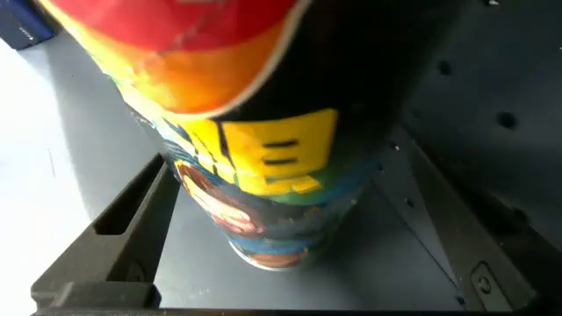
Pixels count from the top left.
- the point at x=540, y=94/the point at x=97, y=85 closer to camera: The point at x=540, y=94.
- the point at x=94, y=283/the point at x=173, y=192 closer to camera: The point at x=94, y=283.
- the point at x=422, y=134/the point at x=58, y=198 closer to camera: The point at x=422, y=134.
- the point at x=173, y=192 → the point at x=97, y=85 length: 0.196 m.
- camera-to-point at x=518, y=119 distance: 0.084 m.
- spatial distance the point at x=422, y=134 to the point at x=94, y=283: 0.124 m.
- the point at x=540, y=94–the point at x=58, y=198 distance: 0.258 m.
